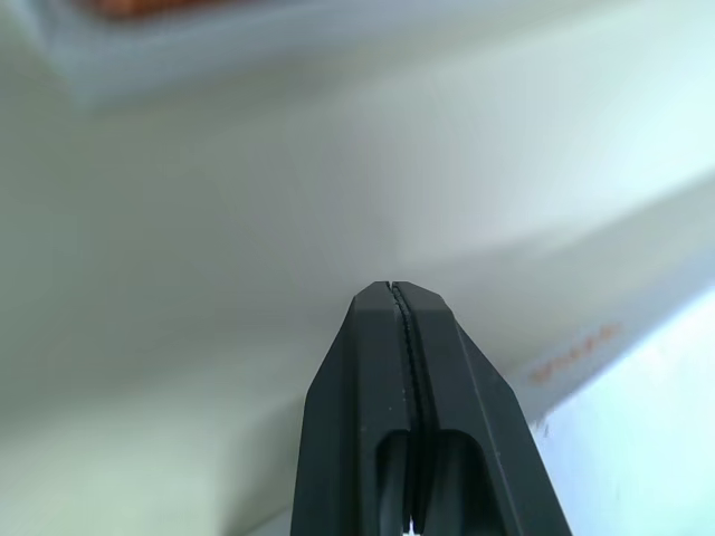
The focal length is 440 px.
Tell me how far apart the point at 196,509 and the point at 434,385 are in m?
0.06

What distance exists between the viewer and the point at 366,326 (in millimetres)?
74

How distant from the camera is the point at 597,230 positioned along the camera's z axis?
0.406 ft

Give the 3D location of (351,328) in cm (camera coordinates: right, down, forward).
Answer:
(0.0, 1.0, 7.5)

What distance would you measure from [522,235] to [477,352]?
58 millimetres

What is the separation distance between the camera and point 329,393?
0.219ft

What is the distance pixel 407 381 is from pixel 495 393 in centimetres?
1.3

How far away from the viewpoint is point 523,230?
0.12 m

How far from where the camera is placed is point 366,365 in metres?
0.07

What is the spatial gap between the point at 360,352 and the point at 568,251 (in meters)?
0.08

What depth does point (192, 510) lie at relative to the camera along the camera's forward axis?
8.4 centimetres

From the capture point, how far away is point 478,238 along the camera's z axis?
116 mm

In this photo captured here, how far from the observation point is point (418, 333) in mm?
72

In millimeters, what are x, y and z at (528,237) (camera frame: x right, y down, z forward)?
(48, -8, 120)

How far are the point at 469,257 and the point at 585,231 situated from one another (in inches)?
1.50

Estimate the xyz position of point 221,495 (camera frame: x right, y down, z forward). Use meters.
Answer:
(-0.025, 0.044, 0.085)

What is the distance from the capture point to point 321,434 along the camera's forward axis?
2.42 inches
